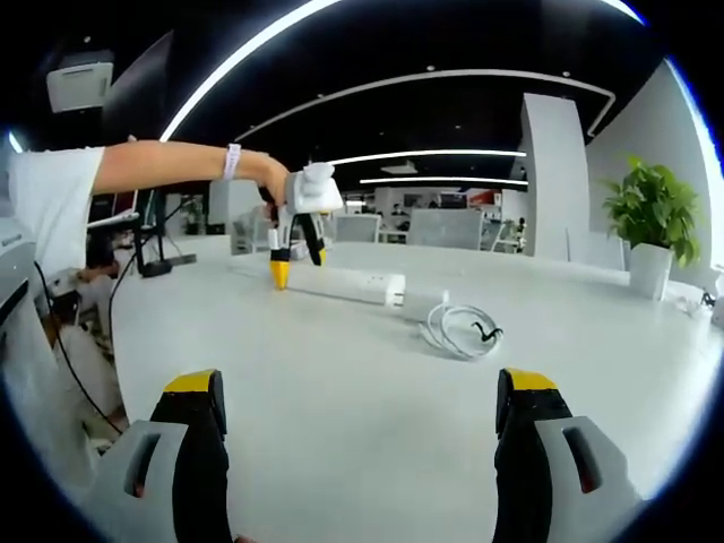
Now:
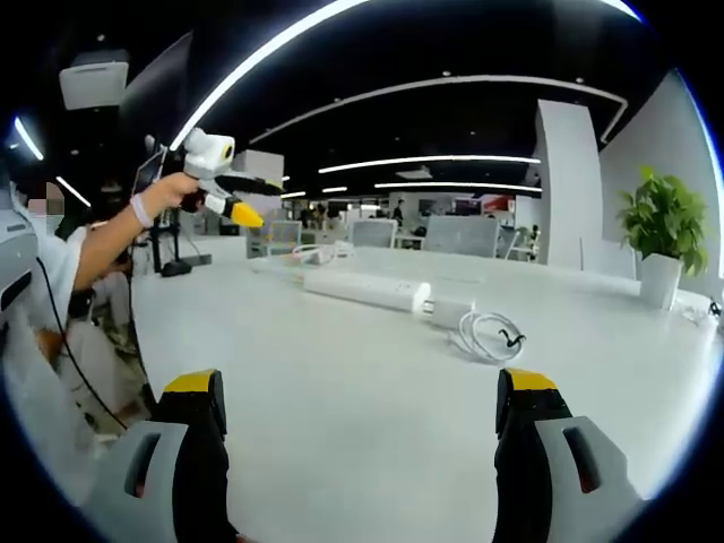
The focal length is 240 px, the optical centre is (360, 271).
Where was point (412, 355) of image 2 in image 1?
[377, 351]
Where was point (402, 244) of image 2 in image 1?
[387, 239]
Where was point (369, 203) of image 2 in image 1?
[354, 198]
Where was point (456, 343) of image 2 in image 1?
[424, 337]
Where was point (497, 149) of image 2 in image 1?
[482, 143]
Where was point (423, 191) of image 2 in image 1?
[409, 186]
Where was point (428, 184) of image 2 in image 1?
[413, 179]
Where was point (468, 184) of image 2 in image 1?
[454, 179]
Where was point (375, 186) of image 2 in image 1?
[360, 181]
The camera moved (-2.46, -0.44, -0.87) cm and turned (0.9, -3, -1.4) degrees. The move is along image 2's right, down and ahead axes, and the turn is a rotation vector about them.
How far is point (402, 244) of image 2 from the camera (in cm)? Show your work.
Same point in image 1: (387, 239)
Lens distortion: small
Corrected for the turn = (387, 239) rotated by (-0.9, 3, 1.4) degrees = (400, 243)
Disparity in x = 400 - 402 = -2 px, too small to triangulate
Depth by eye ~ 295.5 cm
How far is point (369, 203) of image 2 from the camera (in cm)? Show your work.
Same point in image 1: (354, 198)
Lens distortion: small
Corrected for the turn = (354, 198) rotated by (-0.9, 3, 1.4) degrees = (368, 202)
Disparity in x = 368 - 369 = -1 px, too small to triangulate
Depth by eye ~ 502.9 cm
